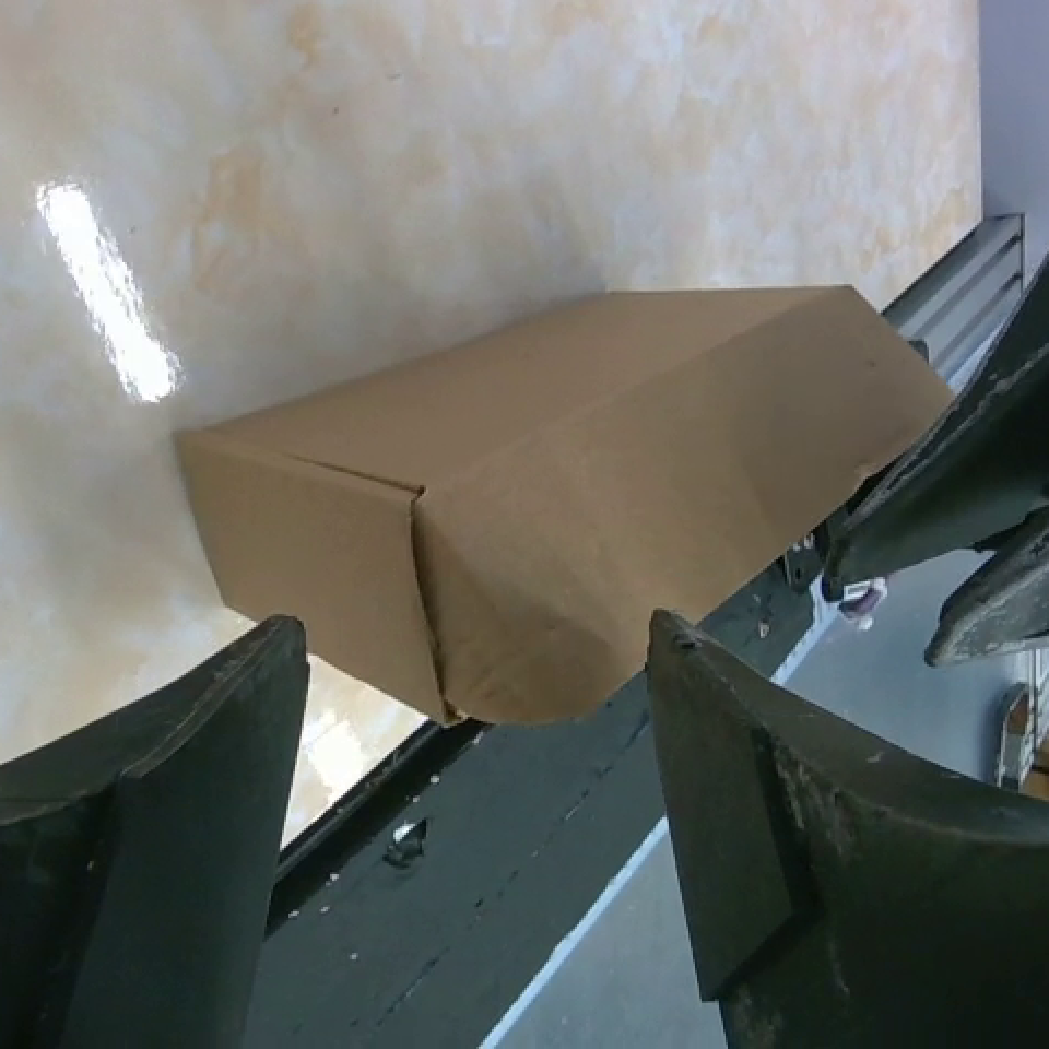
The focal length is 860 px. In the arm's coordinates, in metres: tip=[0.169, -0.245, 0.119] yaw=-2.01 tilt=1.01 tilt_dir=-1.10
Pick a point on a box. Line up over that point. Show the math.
Box: pixel (473, 514)
Where the gripper would land: (398, 615)
Offset right in the picture ≈ 0.008 m
Offset up in the picture ≈ 0.020 m
Picture right, in the arm's axes = (cos(yaw), sin(yaw)) = (cos(-2.01), sin(-2.01)) = (-0.425, -0.905)
Picture up, in the arm's axes = (-sin(yaw), cos(yaw)) = (0.905, -0.425)
Move = offset right * picture right + offset up * picture up = 0.008 * (-0.425, -0.905) + 0.020 * (0.905, -0.425) = (0.015, -0.016) m
Goal = tip + move = (0.169, -0.245) + (0.015, -0.016) = (0.184, -0.261) m
Length of the move = sqrt(0.015^2 + (-0.016)^2) = 0.022 m
Lined up before the move (within 0.02 m)? 0.022 >= 0.02, so no
